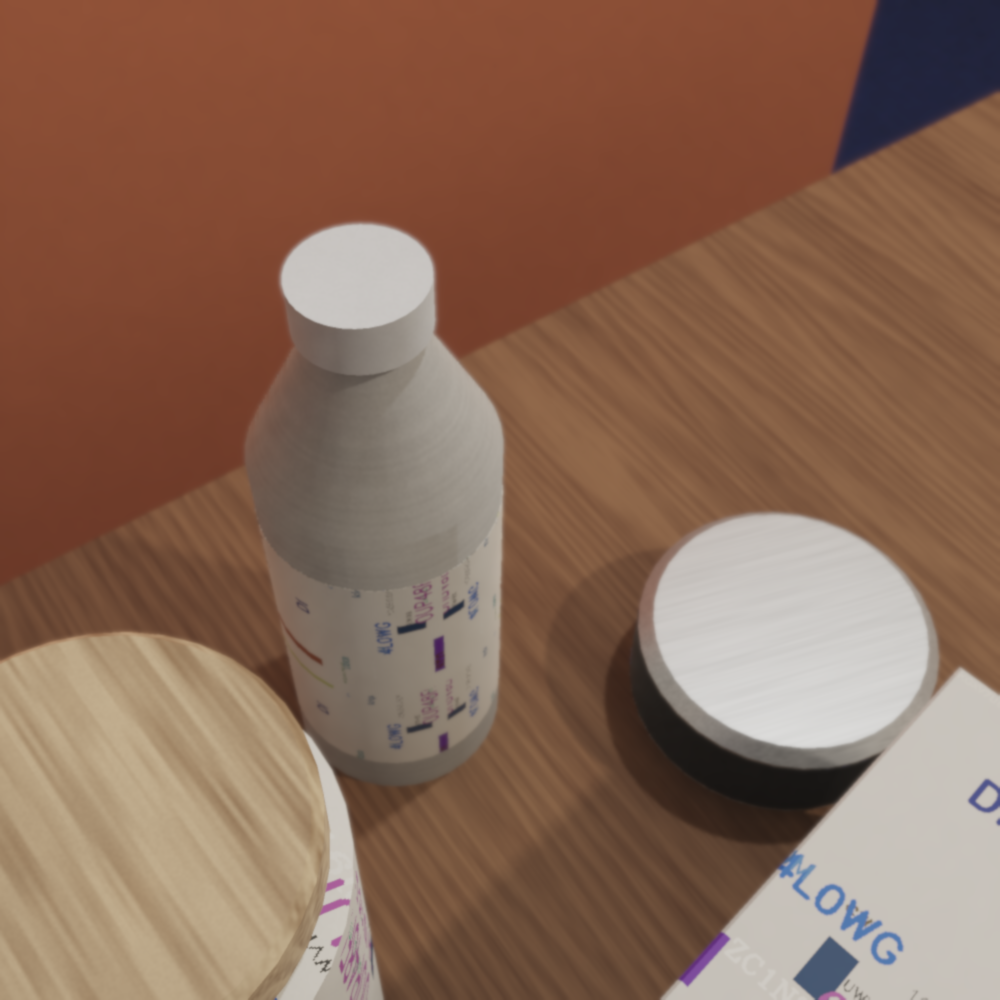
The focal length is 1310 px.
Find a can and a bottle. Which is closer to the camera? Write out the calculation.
Can: pixel (779, 658), depth ≈ 36.2 cm
Bottle: pixel (380, 513), depth ≈ 27.8 cm
Compare the depths: 27.8 < 36.2
Closer to the camera: bottle
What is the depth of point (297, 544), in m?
0.288
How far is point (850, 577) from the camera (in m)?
0.379
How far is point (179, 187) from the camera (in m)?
0.561
